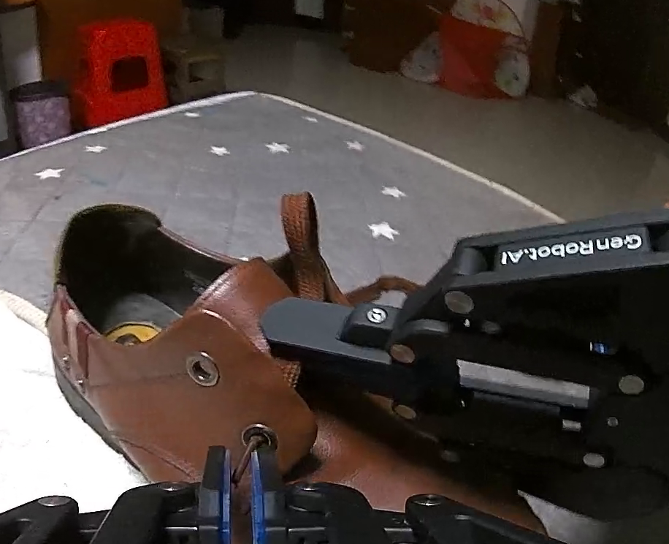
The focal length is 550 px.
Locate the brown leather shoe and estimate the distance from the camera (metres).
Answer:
(169,376), 0.181 metres

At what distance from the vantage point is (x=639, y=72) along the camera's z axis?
379.5cm

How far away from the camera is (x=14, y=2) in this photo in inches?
64.92

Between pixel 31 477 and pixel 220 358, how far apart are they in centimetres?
12.3

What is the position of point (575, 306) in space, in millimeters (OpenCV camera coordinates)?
(60, 7, 126)

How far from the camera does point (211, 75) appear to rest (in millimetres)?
2444

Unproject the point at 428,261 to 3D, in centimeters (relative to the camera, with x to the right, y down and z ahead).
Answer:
(7.1, -0.9, 40.9)

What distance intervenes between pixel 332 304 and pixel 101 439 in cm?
13.6

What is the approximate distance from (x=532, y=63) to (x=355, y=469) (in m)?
4.310

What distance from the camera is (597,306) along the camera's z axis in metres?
0.123

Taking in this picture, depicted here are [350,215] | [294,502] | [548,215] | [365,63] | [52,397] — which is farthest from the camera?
[365,63]

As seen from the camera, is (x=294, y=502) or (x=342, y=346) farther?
(x=342, y=346)

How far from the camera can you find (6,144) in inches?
72.26

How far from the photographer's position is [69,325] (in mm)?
205

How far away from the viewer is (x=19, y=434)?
0.226 meters

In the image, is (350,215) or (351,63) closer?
(350,215)

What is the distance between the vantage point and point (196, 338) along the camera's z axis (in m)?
0.175

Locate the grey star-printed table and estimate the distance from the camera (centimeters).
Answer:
[213,172], 49.1 centimeters

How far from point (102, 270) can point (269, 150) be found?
1.071 feet
